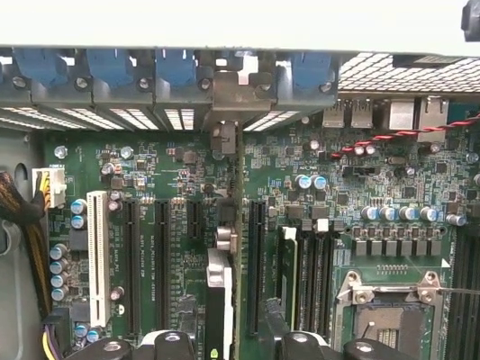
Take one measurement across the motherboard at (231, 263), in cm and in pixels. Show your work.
Physical size ≈ 27.1 cm
Endpoints: (54, 274), (454, 250)
Size in pixels = sqrt((454 - 54)^2 + (274 - 250)^2) = 401 px
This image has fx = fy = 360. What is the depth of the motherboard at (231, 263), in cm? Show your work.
Distance from the camera = focal length * physical size / size in pixels = 360 * 27.1 / 401 = 24.3 cm
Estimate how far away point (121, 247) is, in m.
0.234
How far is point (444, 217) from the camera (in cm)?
24.1
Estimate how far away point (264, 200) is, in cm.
23.4
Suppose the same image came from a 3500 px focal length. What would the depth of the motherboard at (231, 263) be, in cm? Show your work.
Distance from the camera = focal length * physical size / size in pixels = 3500 * 27.1 / 401 = 236.5 cm
